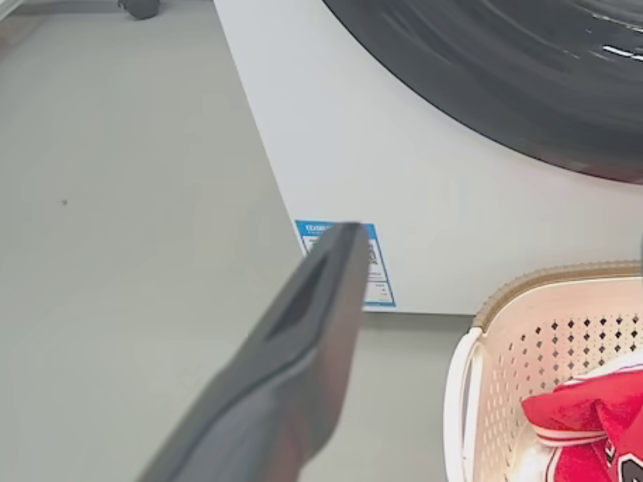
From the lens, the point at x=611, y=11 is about 36 cm away.
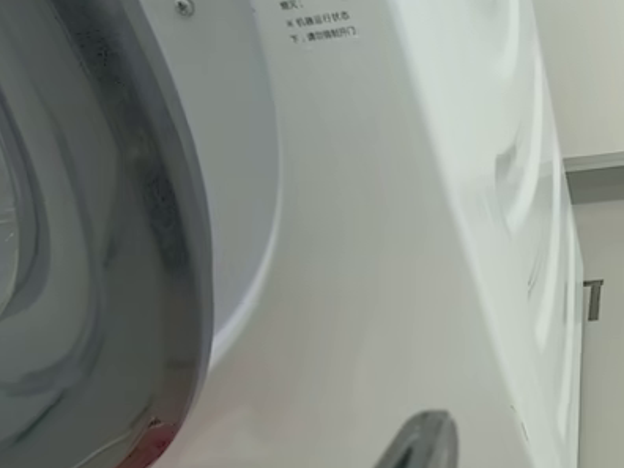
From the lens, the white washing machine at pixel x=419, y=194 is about 38 cm away.
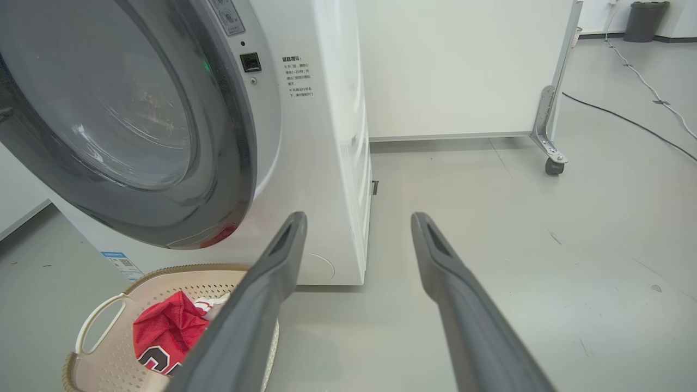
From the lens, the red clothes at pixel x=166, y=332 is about 38 cm away.
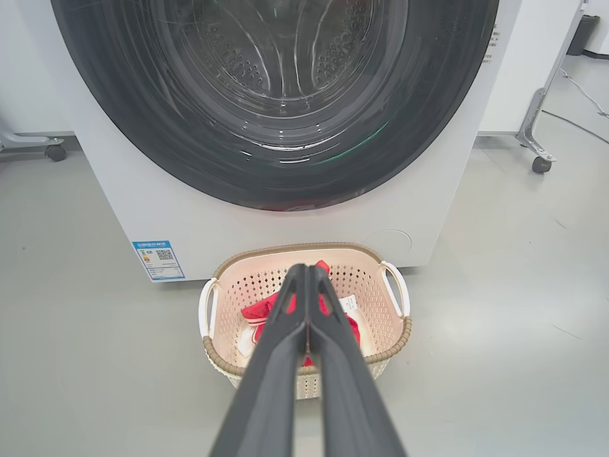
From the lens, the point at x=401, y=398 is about 46 cm away.
